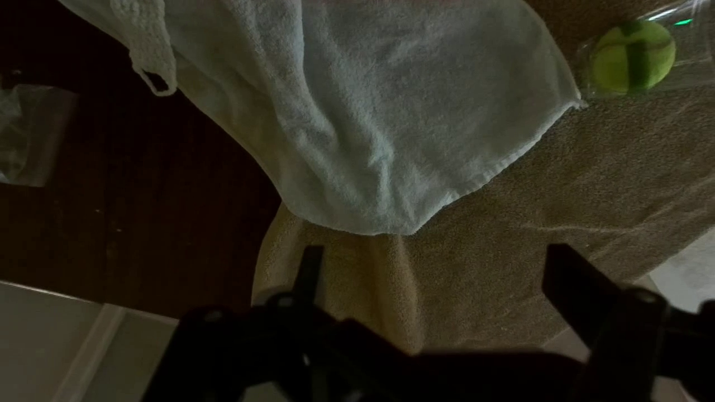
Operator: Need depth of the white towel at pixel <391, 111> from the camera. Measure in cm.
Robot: 43.0 cm.
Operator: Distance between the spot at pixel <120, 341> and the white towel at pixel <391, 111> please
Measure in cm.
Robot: 203.3 cm.
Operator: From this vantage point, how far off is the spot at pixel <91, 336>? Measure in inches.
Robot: 72.0 in.
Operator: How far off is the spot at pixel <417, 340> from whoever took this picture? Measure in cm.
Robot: 74.5 cm.
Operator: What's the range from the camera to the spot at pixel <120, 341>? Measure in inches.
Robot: 75.8 in.
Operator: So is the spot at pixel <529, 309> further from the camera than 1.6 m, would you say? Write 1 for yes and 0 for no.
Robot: 0
